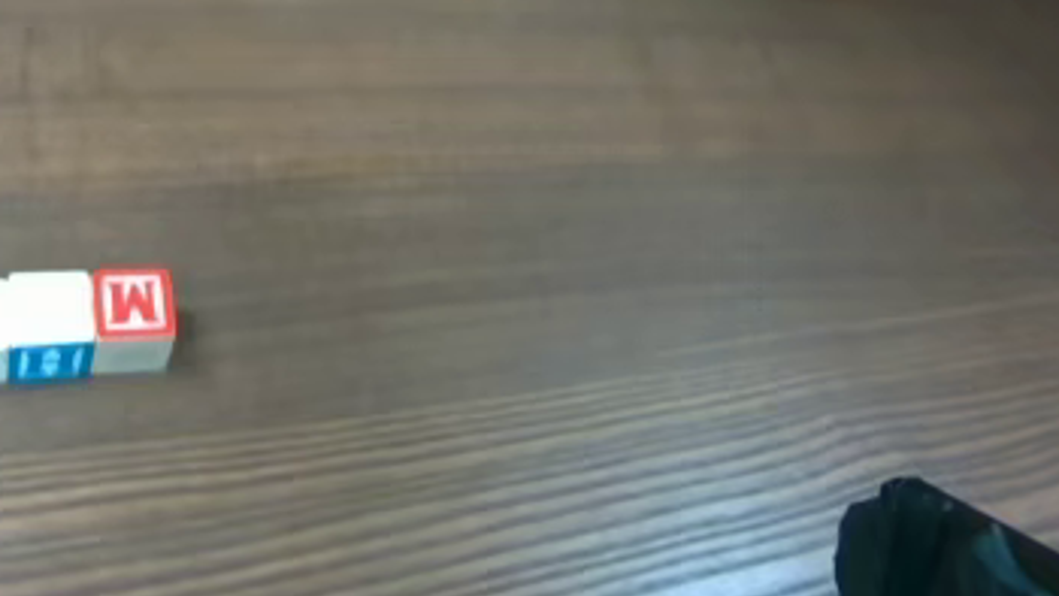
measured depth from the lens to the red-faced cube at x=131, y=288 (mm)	381
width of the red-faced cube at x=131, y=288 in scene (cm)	2.9
